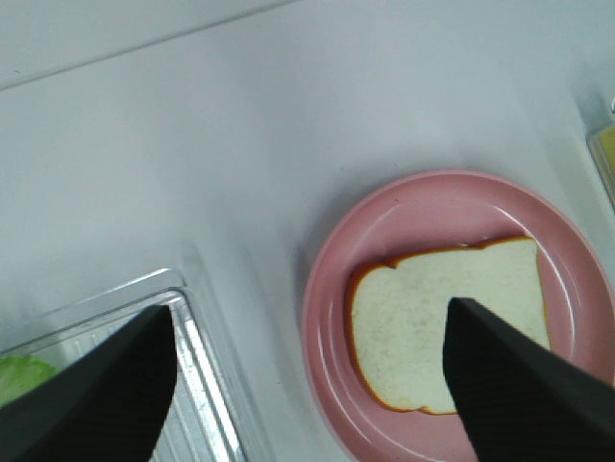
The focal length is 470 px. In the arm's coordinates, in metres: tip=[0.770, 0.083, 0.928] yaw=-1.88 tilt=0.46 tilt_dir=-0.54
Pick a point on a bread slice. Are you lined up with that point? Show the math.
Bread slice: at (398, 297)
Spot straight below the gripper: (264, 280)
Error right in the picture: about 0.085 m
Error up in the picture: about -0.009 m
Picture right, in the arm's axes = (cos(yaw), sin(yaw)) = (cos(-1.88), sin(-1.88)) = (-0.304, -0.953)
Picture up, in the arm's axes = (-sin(yaw), cos(yaw)) = (0.953, -0.304)
Move = error right * picture right + error up * picture up = 0.085 * (-0.304, -0.953) + (-0.009) * (0.953, -0.304) = (-0.034, -0.078) m
Target = tip + move = (0.770, 0.083) + (-0.034, -0.078) = (0.736, 0.005) m
Length of the move = sqrt((-0.034)^2 + (-0.078)^2) = 0.085 m
Lined up (within 0.02 m)? 0.085 >= 0.02, so no
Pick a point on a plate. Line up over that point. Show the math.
Plate: at (443, 207)
Spot straight below the gripper: (264, 280)
Error right in the picture: about 0.122 m
Error up in the picture: about 0.052 m
Picture right, in the arm's axes = (cos(yaw), sin(yaw)) = (cos(-1.88), sin(-1.88)) = (-0.304, -0.953)
Picture up, in the arm's axes = (-sin(yaw), cos(yaw)) = (0.953, -0.304)
Move = error right * picture right + error up * picture up = 0.122 * (-0.304, -0.953) + 0.052 * (0.953, -0.304) = (0.012, -0.132) m
Target = tip + move = (0.770, 0.083) + (0.012, -0.132) = (0.782, -0.049) m
Length of the move = sqrt(0.012^2 + (-0.132)^2) = 0.133 m
Already lined up (within 0.02 m)? 0.133 >= 0.02, so no
